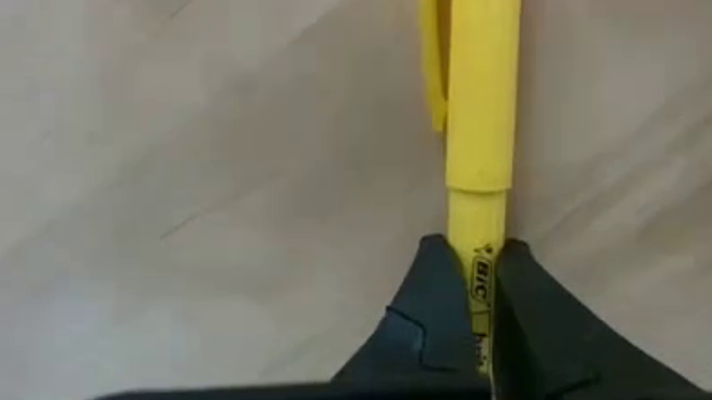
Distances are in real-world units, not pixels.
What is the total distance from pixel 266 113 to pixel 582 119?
0.049 metres

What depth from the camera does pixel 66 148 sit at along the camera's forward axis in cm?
10.0

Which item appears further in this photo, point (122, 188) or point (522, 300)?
point (122, 188)

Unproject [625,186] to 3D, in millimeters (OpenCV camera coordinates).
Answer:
(43, -2, 90)

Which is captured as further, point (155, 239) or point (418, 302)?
point (155, 239)

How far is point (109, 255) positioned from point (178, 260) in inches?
0.45

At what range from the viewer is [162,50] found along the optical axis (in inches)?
3.67

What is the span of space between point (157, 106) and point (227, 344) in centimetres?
4.2

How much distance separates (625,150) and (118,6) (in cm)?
8.1

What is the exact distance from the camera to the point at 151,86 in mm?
95

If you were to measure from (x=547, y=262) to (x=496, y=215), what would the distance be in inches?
0.53

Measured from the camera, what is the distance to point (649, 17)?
8.2 cm

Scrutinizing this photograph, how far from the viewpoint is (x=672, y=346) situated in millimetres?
97

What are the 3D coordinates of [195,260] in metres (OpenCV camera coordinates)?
(-0.026, 0.010, 0.103)

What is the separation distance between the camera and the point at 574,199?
0.300 ft

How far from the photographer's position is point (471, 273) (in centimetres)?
9.3

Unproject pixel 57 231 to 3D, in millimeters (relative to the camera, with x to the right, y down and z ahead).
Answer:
(-49, 5, 104)

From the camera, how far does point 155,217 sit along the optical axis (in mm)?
101

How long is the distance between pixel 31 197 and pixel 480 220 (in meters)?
0.073

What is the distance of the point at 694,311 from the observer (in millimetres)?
94
